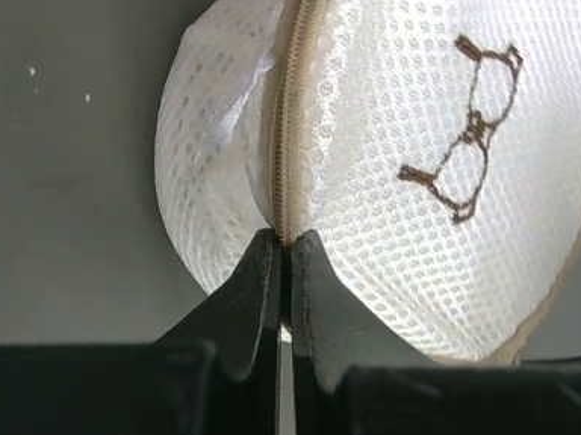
Q: How far apart are the fingertips and the laundry bag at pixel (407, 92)? In millimetres, please. Return JSON.
A: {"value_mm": 56}
